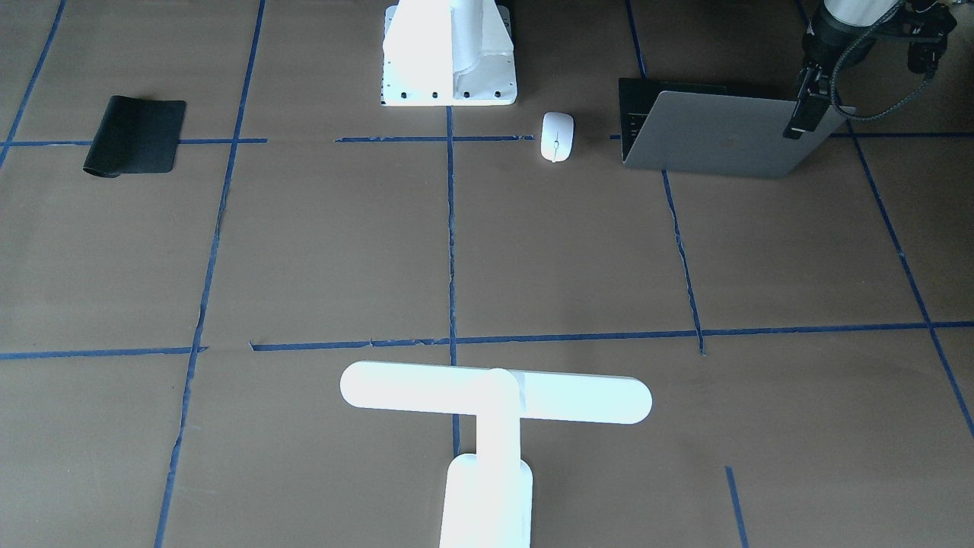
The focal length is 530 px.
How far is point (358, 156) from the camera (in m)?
0.972
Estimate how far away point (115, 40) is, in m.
1.065
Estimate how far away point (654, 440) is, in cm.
78.3
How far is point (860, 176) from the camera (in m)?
1.008
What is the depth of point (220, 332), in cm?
82.2
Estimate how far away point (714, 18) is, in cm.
116.4
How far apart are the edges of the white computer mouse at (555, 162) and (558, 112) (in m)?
0.110
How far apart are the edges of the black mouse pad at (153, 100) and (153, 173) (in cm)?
16.0
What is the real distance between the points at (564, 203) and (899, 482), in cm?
66.6
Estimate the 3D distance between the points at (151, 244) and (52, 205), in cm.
19.4
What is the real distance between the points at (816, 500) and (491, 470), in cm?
60.4
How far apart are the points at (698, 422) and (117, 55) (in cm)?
127.7
